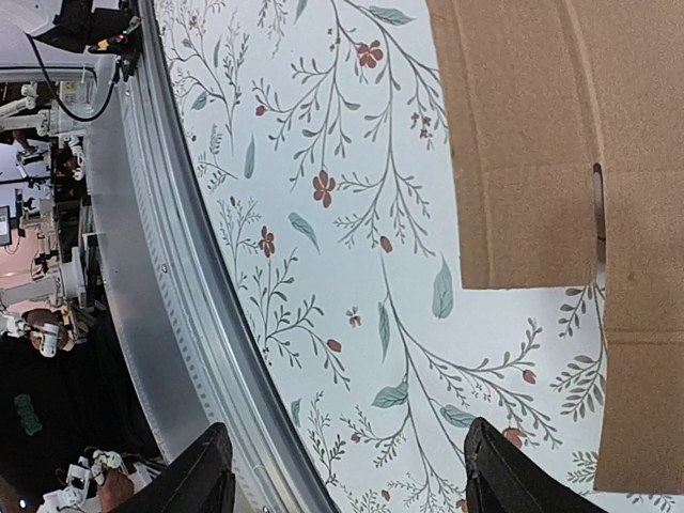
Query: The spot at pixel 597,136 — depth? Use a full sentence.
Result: The z-distance from the camera to the spot at pixel 597,136 is 9.0 cm.
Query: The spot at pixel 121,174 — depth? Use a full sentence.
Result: The z-distance from the camera to the spot at pixel 121,174 is 48.0 cm.
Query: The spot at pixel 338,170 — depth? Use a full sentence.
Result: The z-distance from the camera to the spot at pixel 338,170 is 18.2 cm.
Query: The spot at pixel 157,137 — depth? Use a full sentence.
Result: The z-distance from the camera to the spot at pixel 157,137 is 35.5 cm.
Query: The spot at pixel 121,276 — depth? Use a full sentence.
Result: The z-distance from the camera to the spot at pixel 121,276 is 55.5 cm.
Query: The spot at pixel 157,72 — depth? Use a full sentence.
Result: The z-distance from the camera to the spot at pixel 157,72 is 35.1 cm.
